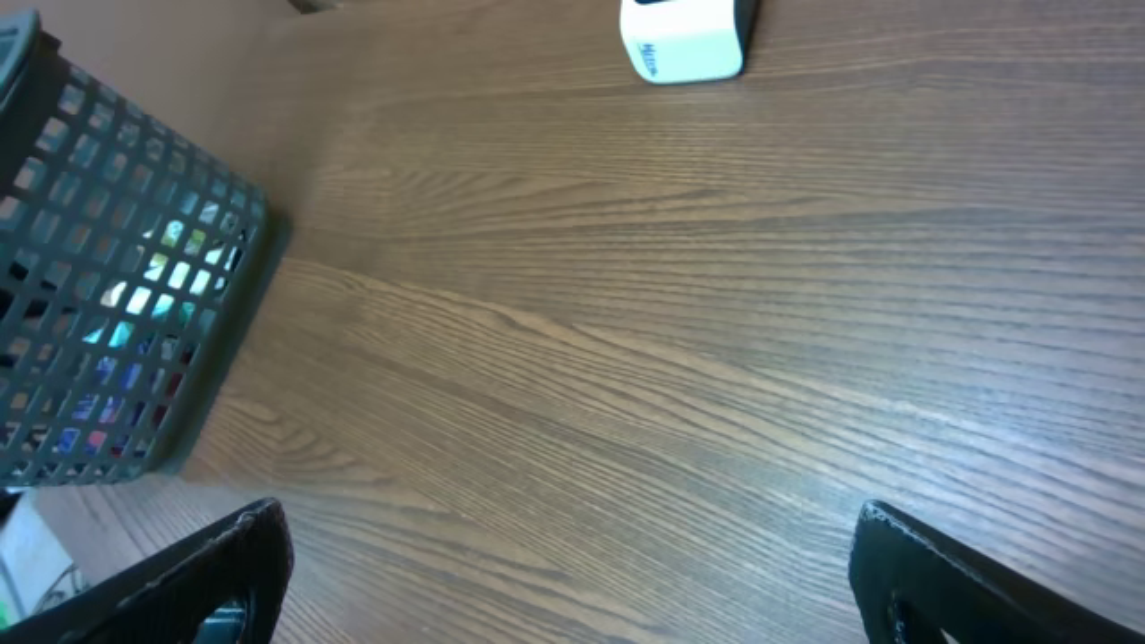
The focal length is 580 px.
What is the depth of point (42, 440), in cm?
51.2
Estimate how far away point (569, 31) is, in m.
0.559
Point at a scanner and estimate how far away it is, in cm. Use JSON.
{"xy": [682, 36], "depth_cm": 42.1}
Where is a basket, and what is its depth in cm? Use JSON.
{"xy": [124, 306], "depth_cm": 54.5}
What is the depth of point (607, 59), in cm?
52.0
